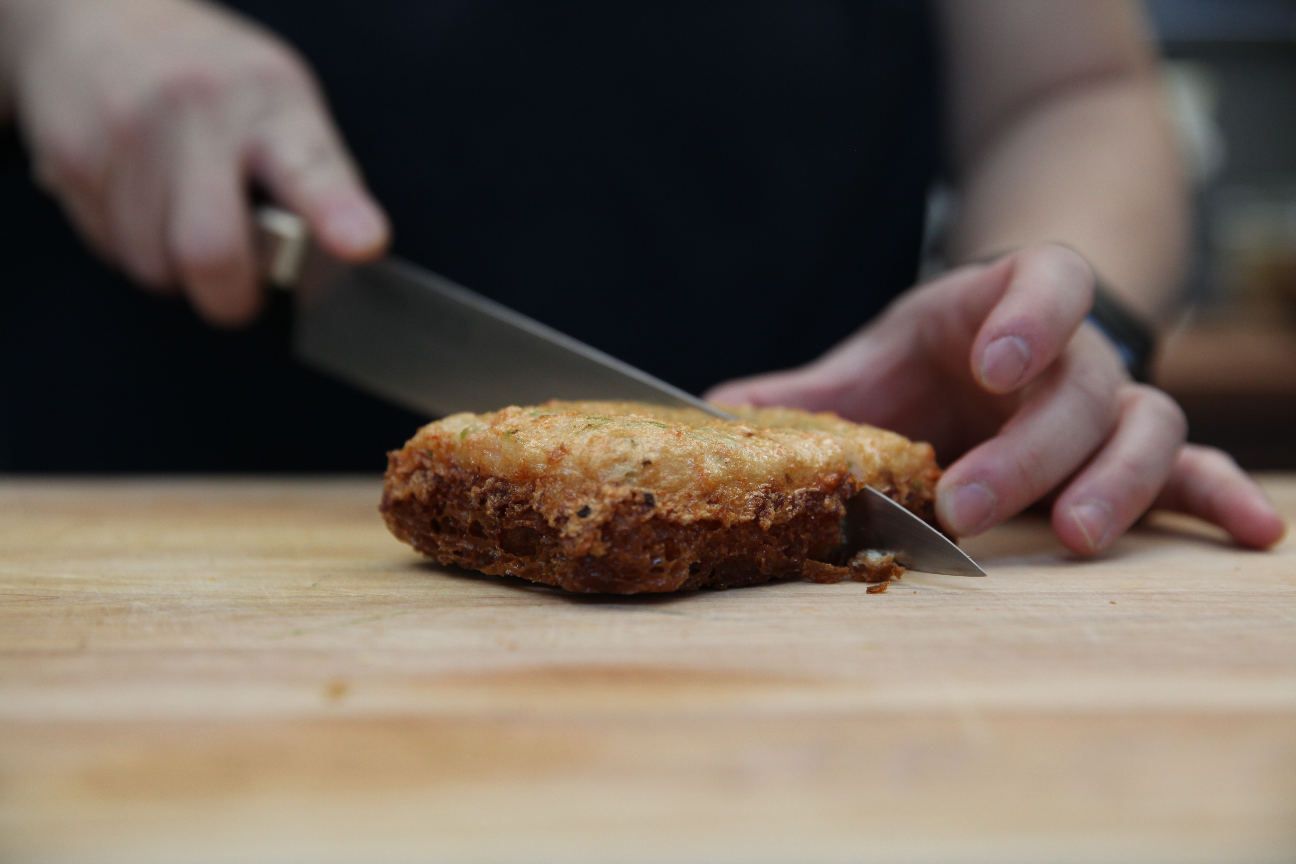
> Looking at this photo, what's the depth of the knife? Report lengths in inches. Answer in JSON.
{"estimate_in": 14}
